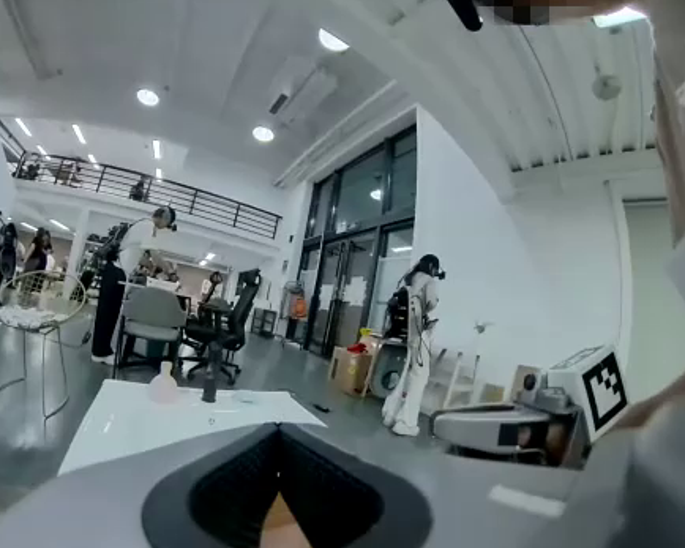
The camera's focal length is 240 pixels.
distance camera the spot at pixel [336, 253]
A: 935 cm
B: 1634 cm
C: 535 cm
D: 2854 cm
C
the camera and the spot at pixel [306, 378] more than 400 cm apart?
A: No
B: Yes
A
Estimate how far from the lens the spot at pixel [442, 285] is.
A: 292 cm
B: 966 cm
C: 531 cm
A
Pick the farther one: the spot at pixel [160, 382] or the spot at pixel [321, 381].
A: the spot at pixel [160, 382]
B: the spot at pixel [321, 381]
B
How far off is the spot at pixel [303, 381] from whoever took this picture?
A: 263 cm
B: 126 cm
A
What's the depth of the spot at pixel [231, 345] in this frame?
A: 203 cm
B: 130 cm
A
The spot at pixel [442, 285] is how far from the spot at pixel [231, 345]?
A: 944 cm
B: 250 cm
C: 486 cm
B
